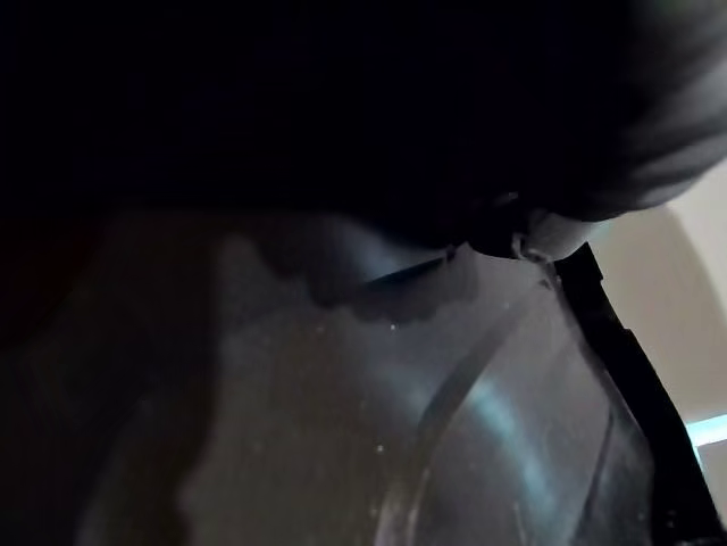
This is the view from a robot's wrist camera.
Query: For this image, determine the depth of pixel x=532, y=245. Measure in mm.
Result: 86 mm
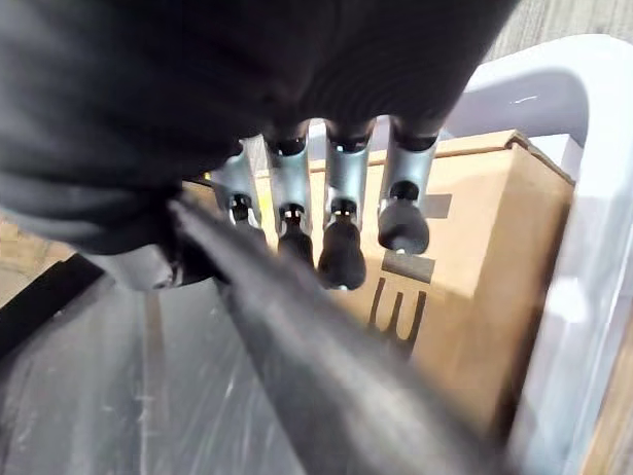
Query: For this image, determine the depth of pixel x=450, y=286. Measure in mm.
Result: 219 mm
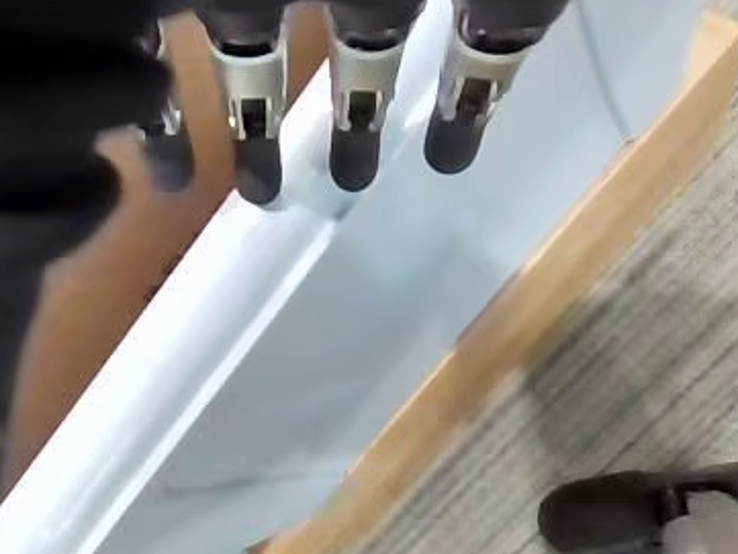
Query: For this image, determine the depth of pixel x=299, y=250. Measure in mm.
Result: 213 mm
